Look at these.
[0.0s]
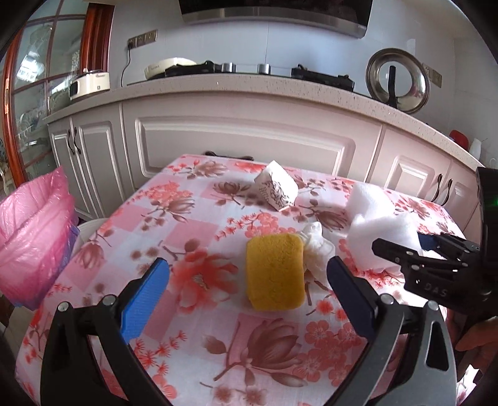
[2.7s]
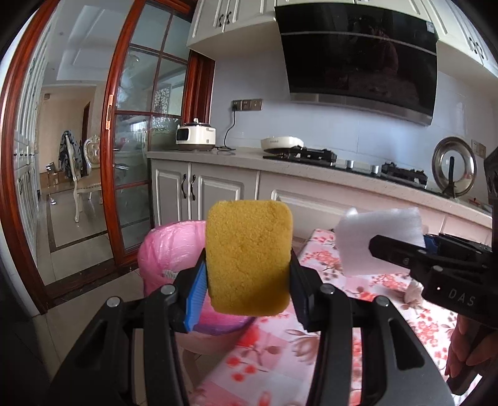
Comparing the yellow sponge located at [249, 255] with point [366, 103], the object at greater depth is point [366, 103].
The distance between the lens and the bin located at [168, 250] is 15.1in.
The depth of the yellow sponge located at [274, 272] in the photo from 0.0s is 6.0in.
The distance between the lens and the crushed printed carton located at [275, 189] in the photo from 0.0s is 11.1in.
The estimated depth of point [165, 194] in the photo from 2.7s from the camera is 42.1in.
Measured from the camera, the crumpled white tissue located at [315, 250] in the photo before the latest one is 6.8in away.
